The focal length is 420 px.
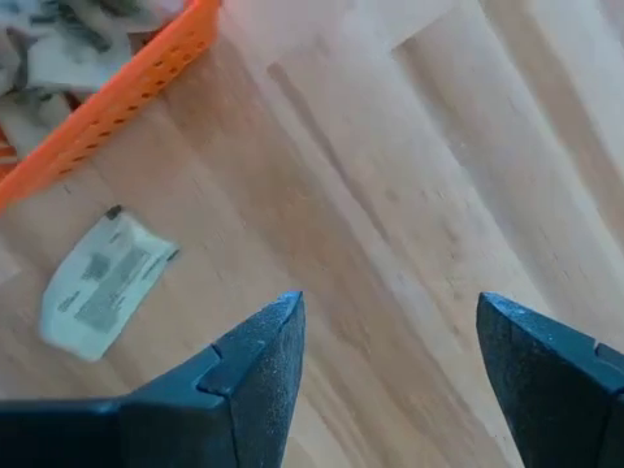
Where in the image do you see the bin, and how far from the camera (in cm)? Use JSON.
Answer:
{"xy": [76, 117], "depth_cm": 12.3}

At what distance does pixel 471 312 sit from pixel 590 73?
0.119 metres

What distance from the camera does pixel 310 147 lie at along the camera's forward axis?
0.589 feet

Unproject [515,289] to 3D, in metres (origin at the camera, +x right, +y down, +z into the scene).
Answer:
(0.095, 0.026, 0.187)

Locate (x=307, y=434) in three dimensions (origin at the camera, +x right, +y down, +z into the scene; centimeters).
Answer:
(-0.2, 9.4, 19.8)

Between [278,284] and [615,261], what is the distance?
15.8cm

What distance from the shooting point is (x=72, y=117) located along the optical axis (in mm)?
123

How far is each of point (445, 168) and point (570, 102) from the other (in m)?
0.063

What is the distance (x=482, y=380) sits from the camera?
7.60 inches

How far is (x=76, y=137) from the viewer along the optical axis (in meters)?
0.128

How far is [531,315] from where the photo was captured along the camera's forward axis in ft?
0.278

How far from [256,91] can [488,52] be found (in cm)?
9.9

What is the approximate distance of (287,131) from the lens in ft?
0.586

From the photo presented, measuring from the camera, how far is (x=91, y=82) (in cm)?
15.4

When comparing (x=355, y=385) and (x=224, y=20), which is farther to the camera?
(x=355, y=385)

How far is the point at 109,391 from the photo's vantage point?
0.196 m

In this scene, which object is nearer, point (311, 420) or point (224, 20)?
point (224, 20)

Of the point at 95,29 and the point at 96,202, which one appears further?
the point at 96,202
